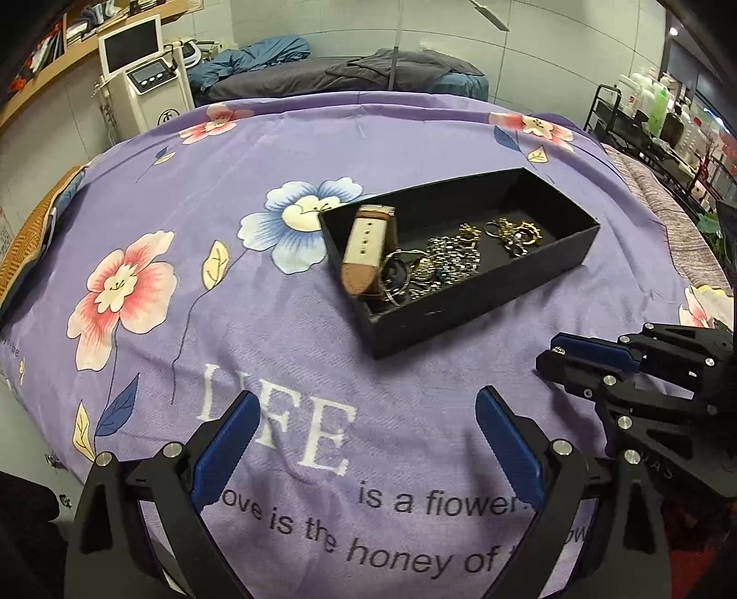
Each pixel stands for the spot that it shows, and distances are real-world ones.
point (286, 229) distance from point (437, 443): 20.3 cm
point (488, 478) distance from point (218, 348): 17.2 cm
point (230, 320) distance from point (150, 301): 8.8 cm
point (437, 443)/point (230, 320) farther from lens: Point (230, 320)
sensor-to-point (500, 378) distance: 14.6 cm
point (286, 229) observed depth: 23.3 cm
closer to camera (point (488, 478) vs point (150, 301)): Point (488, 478)
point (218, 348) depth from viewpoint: 15.9 cm
